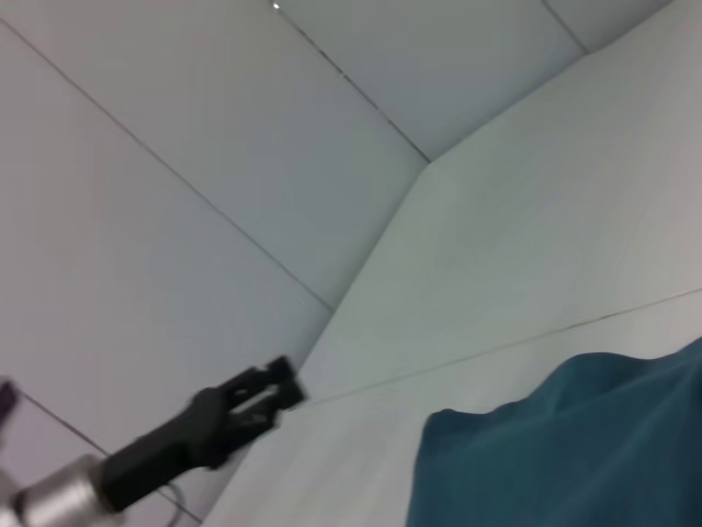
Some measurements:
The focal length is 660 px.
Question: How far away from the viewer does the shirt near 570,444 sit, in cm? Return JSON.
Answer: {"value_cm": 44.3}

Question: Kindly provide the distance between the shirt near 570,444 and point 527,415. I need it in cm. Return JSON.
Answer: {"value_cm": 6.0}

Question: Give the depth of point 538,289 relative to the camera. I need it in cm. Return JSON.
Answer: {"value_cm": 62.1}

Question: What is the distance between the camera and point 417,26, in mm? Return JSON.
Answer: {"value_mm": 1087}

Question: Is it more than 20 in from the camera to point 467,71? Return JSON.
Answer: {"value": true}

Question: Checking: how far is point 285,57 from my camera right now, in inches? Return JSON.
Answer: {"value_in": 46.2}

